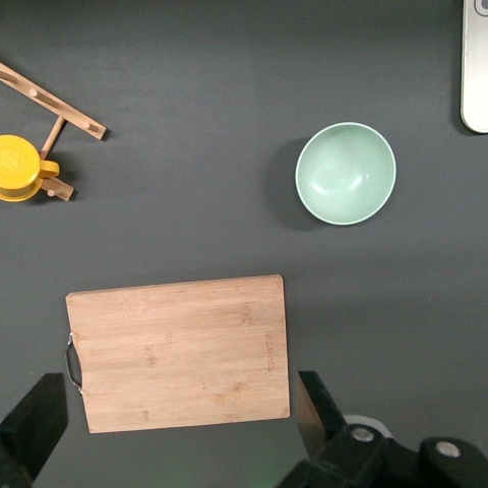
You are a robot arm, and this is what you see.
Operator: Would you say the wooden cutting board is wider than 70 centimetres?
Robot: No
Operator: I'm curious how wide the green bowl is. Answer in cm.
Robot: 13.7
Operator: depth from camera for the wooden cutting board
Answer in cm.
Robot: 61.5
